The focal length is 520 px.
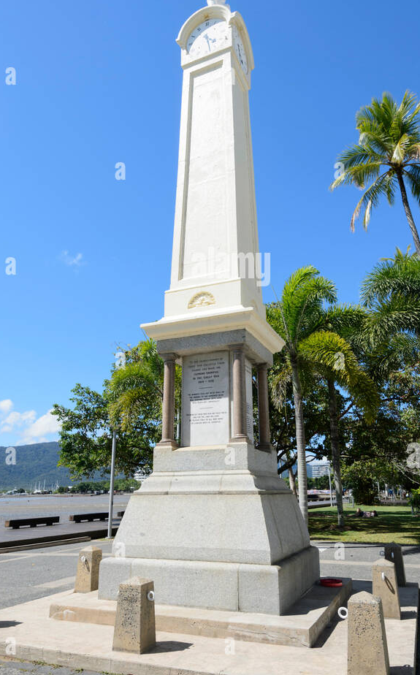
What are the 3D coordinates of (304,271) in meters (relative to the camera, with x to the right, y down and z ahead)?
(3.46, -2.43, 18.65)

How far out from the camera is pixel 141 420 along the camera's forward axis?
28.3m

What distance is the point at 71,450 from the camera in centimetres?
3140

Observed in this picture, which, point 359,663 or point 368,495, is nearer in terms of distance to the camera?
point 359,663

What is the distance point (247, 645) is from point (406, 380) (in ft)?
78.6

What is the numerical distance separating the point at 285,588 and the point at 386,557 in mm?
3420

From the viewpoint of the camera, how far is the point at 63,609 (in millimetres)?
8003

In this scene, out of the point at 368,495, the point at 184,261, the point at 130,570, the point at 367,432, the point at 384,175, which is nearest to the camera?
the point at 130,570

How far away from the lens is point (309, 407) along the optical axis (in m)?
27.6

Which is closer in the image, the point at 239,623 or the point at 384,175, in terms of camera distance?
the point at 239,623

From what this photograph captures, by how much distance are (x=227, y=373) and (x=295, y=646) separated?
414 centimetres

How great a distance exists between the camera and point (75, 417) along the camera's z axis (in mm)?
31655

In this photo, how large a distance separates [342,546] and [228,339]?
39.0 feet

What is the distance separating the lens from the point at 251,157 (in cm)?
1154

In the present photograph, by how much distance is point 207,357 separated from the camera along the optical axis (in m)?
9.43

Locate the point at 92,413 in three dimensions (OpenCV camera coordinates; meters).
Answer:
(-7.04, 4.54, 31.81)

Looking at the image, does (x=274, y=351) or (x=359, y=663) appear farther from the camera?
(x=274, y=351)

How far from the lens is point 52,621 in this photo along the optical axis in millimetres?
7895

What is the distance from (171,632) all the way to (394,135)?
22.4 metres

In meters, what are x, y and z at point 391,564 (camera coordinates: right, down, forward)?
(2.66, 3.29, 7.67)

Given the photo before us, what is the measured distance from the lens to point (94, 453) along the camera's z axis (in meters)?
31.0

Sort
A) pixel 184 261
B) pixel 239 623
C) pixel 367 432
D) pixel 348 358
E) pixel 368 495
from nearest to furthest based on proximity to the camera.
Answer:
pixel 239 623, pixel 184 261, pixel 348 358, pixel 367 432, pixel 368 495

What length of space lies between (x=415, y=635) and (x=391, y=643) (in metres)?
0.47
